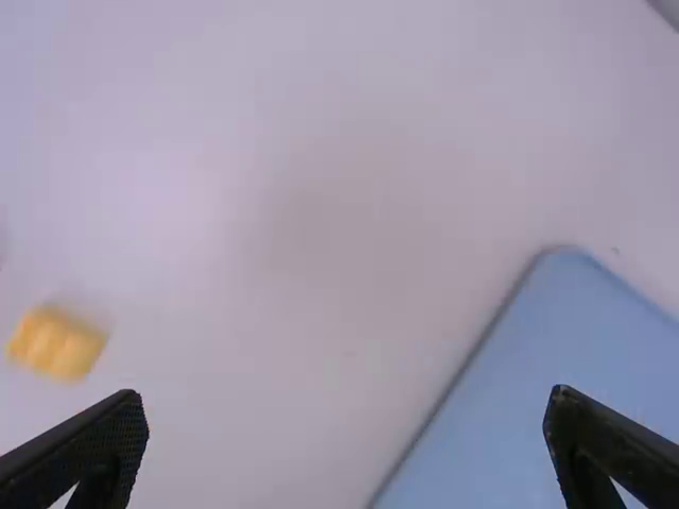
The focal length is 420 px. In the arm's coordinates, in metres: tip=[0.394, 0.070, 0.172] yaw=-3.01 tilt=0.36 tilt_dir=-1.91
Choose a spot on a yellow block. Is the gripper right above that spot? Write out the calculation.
Yellow block: at (57, 341)
Going straight down, the gripper lands at: (294, 269)
Error right in the picture ≈ -0.155 m
Error up in the picture ≈ -0.040 m
Picture right, in the arm's axes = (cos(yaw), sin(yaw)) = (cos(-3.01), sin(-3.01)) = (-0.991, -0.131)
Picture up, in the arm's axes = (-sin(yaw), cos(yaw)) = (0.131, -0.991)
Move = error right · picture right + error up · picture up = -0.155 · (-0.991, -0.131) + (-0.040) · (0.131, -0.991) = (0.148, 0.060) m
Goal = tip + move = (0.394, 0.070) + (0.148, 0.060) = (0.542, 0.130) m
Distance to move = √(0.148² + 0.060²) = 0.160 m
Lined up (within 0.02 m)? 0.160 ≥ 0.02, so no
